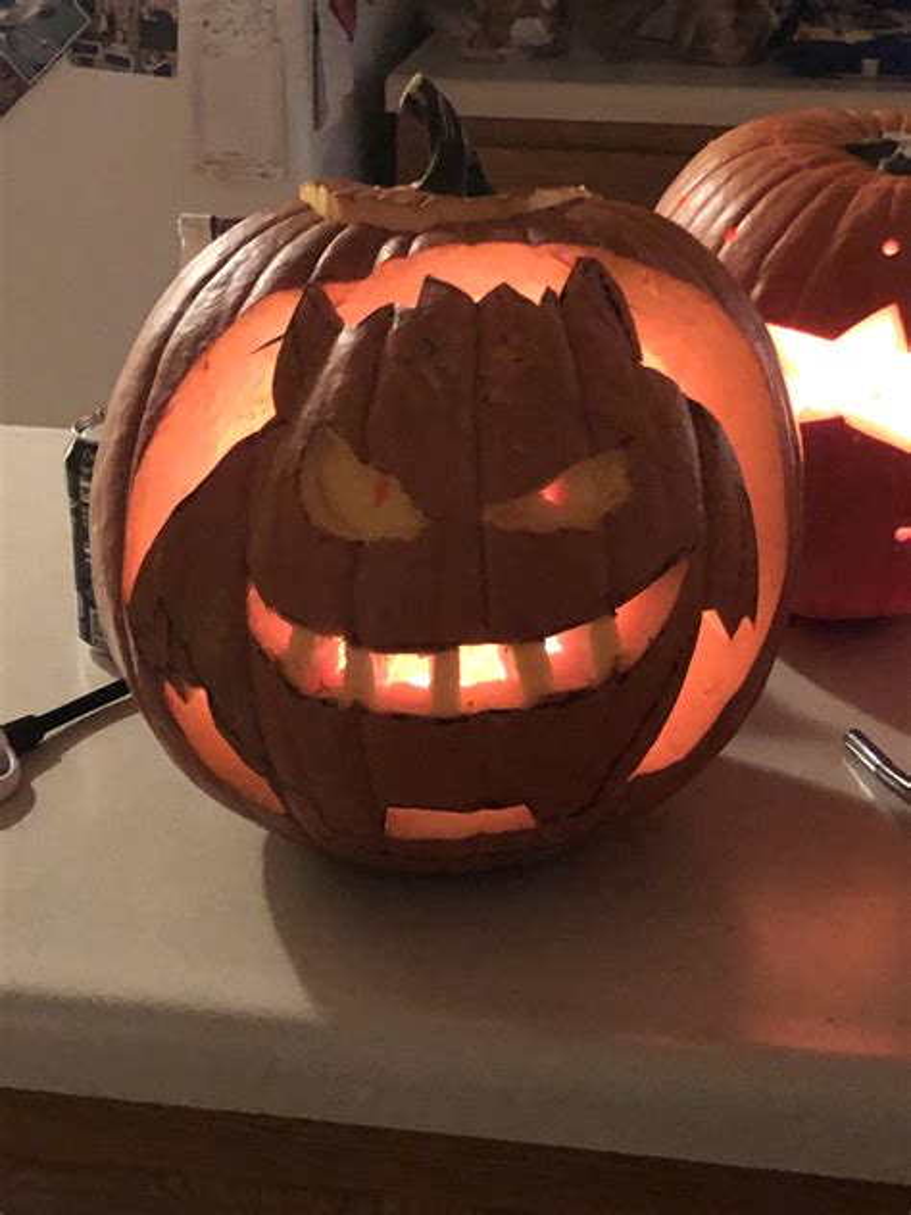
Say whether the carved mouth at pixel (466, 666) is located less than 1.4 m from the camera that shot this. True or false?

True

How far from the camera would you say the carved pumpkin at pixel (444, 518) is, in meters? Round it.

The carved pumpkin at pixel (444, 518) sits about 1.04 m away.

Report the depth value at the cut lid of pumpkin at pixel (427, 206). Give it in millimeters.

The depth is 1089 mm.

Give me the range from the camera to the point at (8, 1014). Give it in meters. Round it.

Somewhere near 1.06 m.

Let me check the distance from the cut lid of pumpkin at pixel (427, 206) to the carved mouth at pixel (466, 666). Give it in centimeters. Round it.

About 21 cm, straight-line.

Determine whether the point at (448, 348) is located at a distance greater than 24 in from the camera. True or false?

True

